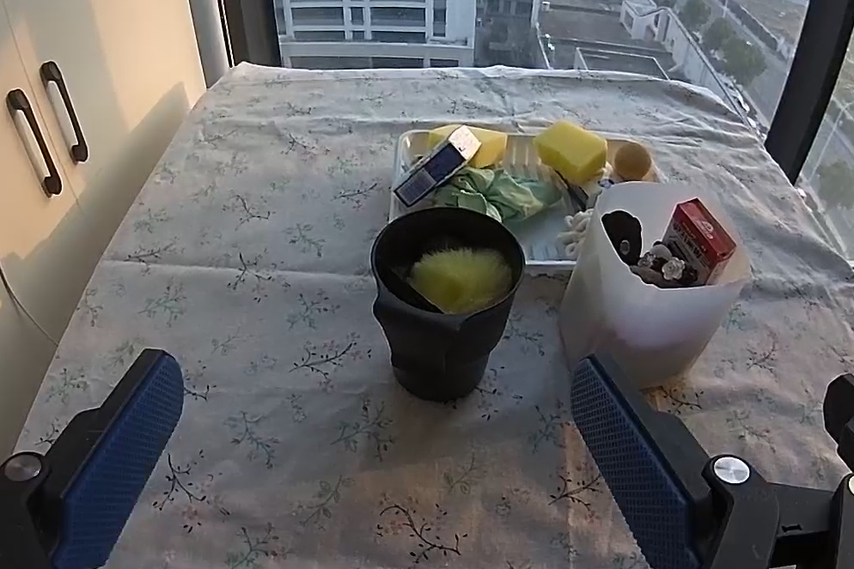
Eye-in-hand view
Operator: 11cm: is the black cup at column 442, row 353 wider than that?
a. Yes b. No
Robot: b
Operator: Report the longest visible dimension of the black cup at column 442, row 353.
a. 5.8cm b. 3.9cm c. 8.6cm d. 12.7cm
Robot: d
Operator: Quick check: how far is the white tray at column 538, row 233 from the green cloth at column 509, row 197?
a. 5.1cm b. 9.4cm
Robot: a
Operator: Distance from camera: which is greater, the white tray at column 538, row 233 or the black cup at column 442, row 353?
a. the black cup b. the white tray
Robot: b
